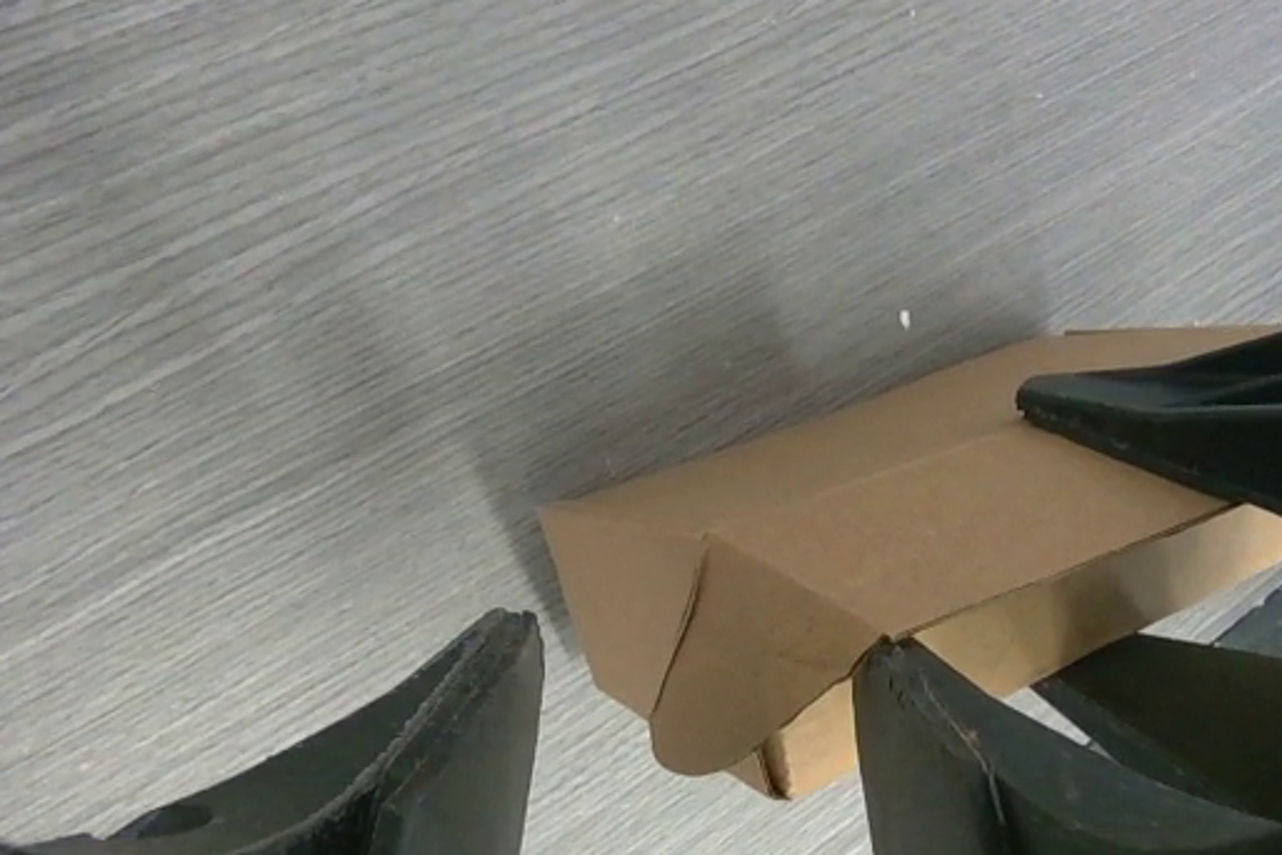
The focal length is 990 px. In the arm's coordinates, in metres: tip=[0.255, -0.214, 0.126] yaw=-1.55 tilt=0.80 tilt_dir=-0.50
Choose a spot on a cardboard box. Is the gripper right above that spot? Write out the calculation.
Cardboard box: pixel (733, 578)
Going straight down, the gripper lands at: (491, 506)
Offset right in the image ≈ 0.013 m
Offset up in the image ≈ 0.005 m, ignoring height (the point only appears below the landing spot because of the viewpoint)
Image right, in the arm's axes = (cos(yaw), sin(yaw)) = (cos(-1.55), sin(-1.55)) = (0.021, -1.000)
Image up, in the arm's axes = (-sin(yaw), cos(yaw)) = (1.000, 0.021)
Move = offset right × image right + offset up × image up = 0.013 × (0.021, -1.000) + 0.005 × (1.000, 0.021) = (0.005, -0.013) m
New position = tip + move = (0.255, -0.214) + (0.005, -0.013) = (0.260, -0.227) m
Length of the move = √(0.005² + (-0.013)²) = 0.014 m
Lined up (within 0.02 m)? 0.014 < 0.02, so yes
